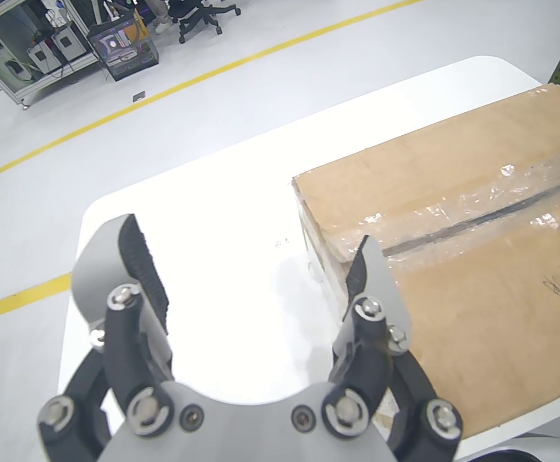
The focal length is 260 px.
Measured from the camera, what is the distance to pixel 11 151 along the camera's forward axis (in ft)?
6.629

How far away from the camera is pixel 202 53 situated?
2231mm

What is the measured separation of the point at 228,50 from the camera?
85.16 inches

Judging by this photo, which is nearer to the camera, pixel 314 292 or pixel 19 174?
pixel 314 292

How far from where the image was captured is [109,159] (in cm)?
166.4

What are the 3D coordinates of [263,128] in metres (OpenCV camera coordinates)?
(-0.098, -0.603, 1.545)

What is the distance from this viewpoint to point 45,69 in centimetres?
228.6

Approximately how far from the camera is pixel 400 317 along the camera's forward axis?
0.308ft

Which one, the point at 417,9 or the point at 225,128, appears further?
the point at 417,9

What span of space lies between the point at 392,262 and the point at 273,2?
10.779 ft

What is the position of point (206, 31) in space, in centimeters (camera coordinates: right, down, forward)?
(-71.5, -197.0, 246.9)

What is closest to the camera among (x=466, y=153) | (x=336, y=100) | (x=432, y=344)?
(x=432, y=344)

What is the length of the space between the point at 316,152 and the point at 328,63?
5.322ft

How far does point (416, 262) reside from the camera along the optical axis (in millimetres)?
215

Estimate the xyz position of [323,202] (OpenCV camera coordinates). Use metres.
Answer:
(0.041, -0.028, 0.260)

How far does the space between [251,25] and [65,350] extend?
9.441ft

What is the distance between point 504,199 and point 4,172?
9.868 ft

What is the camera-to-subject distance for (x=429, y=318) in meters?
0.193

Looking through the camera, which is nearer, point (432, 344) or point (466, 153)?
point (432, 344)

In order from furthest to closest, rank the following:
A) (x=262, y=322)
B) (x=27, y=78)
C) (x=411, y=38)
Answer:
(x=27, y=78)
(x=411, y=38)
(x=262, y=322)

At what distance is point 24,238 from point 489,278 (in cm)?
211.4

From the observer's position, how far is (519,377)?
0.551 feet

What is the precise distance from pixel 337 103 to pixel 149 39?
196.3cm
